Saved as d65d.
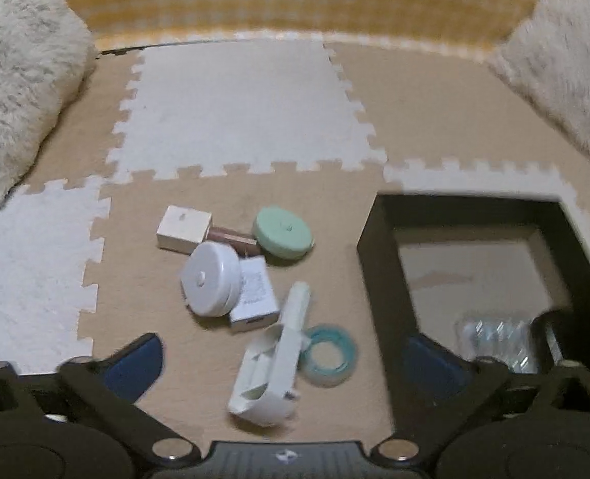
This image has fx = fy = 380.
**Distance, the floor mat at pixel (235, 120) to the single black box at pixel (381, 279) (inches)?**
10.0

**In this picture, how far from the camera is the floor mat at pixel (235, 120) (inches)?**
16.4

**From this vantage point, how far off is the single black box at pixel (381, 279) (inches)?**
10.7

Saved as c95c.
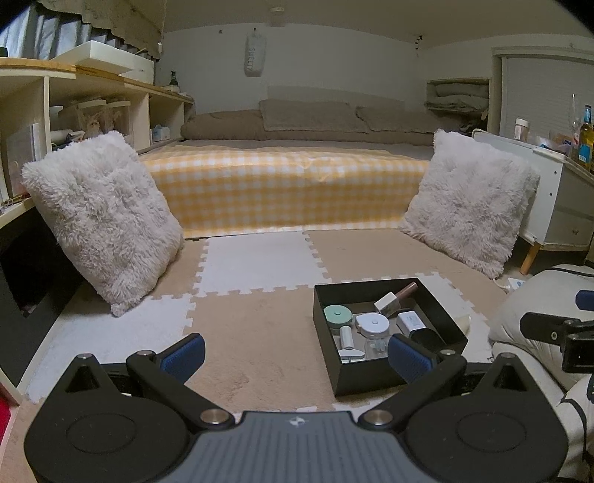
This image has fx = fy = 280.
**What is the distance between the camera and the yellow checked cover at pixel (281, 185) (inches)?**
28.8

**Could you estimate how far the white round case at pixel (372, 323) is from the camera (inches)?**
17.7

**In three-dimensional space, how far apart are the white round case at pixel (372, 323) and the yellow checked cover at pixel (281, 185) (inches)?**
18.1

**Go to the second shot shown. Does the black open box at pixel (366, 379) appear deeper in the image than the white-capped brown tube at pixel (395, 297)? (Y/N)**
N

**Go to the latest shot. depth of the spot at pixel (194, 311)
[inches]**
19.7

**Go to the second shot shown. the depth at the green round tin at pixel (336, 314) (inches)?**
18.0

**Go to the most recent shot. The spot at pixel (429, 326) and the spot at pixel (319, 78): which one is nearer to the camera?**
spot at pixel (429, 326)

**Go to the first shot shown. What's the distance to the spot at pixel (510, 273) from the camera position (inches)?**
13.0

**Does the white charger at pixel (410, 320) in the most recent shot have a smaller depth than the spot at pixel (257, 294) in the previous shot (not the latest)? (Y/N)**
N

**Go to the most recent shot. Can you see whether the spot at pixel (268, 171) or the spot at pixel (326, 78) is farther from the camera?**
spot at pixel (326, 78)

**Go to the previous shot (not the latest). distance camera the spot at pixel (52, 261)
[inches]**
11.3

